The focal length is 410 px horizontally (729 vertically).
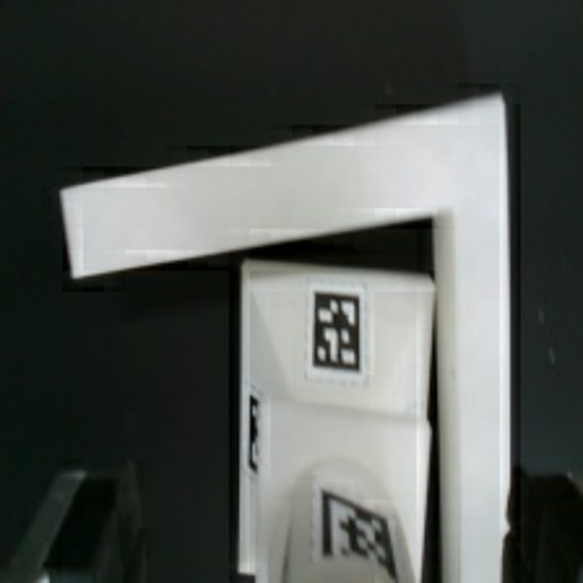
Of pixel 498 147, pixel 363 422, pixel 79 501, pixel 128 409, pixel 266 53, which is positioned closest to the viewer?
pixel 79 501

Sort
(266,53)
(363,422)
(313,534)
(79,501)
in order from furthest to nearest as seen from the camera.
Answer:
1. (266,53)
2. (363,422)
3. (313,534)
4. (79,501)

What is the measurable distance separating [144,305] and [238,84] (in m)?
0.07

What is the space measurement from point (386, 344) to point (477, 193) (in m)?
0.05

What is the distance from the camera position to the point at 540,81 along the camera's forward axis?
0.577ft

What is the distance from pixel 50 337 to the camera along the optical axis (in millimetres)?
197

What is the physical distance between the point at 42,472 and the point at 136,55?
125 millimetres

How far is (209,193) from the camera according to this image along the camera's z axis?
0.16m

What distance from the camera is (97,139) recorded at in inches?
7.31

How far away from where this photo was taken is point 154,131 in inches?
7.25

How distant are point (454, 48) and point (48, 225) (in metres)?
0.19

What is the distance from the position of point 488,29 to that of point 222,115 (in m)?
0.12

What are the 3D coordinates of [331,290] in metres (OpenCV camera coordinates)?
(0.015, 0.001, 0.172)

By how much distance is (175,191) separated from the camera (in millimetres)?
156

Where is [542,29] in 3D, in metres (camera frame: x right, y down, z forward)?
(0.104, -0.061, 0.174)

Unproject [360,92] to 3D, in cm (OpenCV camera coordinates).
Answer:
(2.8, -4.8, 17.9)

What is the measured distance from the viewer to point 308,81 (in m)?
0.18

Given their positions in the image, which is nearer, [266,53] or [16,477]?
[266,53]

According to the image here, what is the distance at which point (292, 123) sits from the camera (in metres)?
0.18

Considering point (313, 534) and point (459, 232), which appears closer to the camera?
point (313, 534)

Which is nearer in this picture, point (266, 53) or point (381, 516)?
point (381, 516)

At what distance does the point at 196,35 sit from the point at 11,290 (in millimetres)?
112

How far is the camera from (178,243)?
0.16 metres
